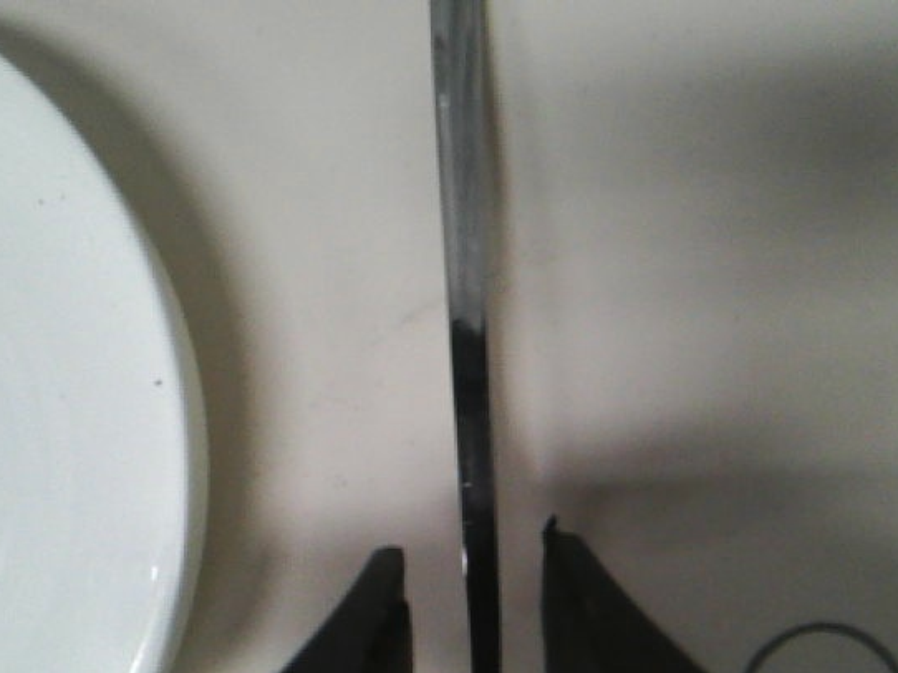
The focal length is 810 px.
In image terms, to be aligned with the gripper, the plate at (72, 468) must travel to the right.
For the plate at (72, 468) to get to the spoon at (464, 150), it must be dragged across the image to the right.
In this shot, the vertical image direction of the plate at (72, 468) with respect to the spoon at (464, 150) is down.
